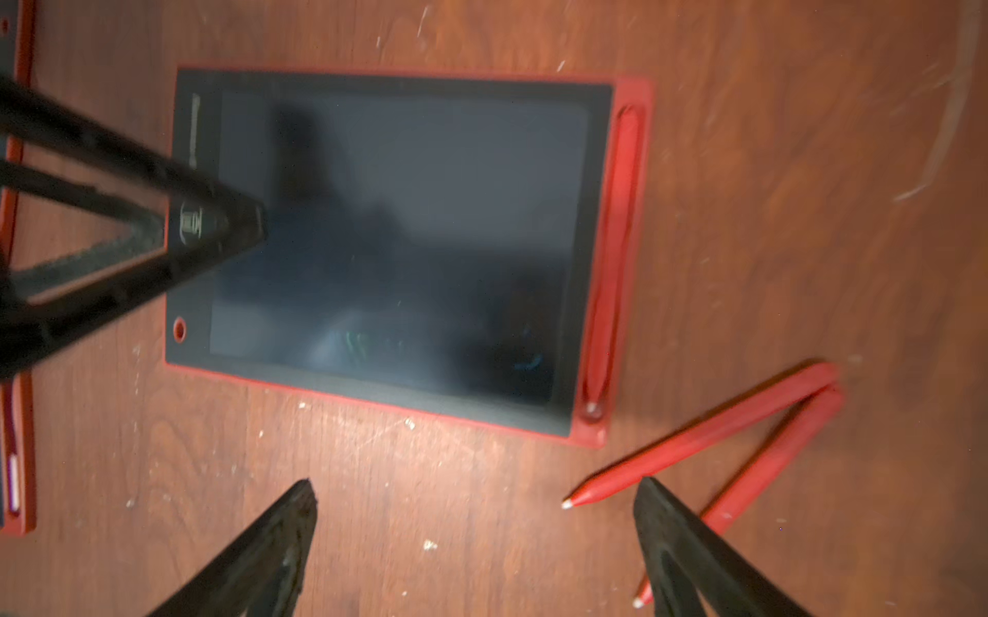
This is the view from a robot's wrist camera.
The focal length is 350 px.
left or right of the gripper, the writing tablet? left
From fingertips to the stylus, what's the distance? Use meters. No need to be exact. 0.10
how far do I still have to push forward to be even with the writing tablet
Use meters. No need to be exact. 0.09
